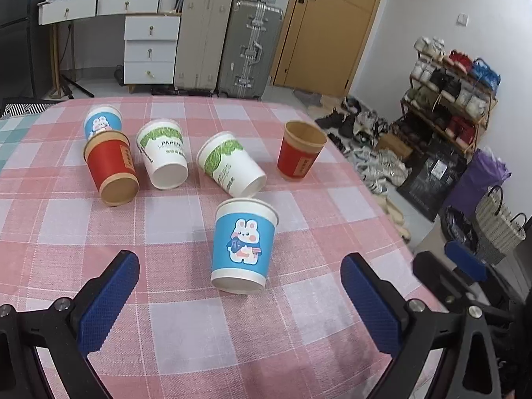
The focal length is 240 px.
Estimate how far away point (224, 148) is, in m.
0.326
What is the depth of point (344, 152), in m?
1.419
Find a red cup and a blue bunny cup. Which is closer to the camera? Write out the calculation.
Red cup: pixel (106, 151), depth ≈ 27.9 cm
Blue bunny cup: pixel (246, 224), depth ≈ 23.6 cm
Compare the depths: 23.6 < 27.9
Closer to the camera: blue bunny cup
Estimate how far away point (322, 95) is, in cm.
237.3
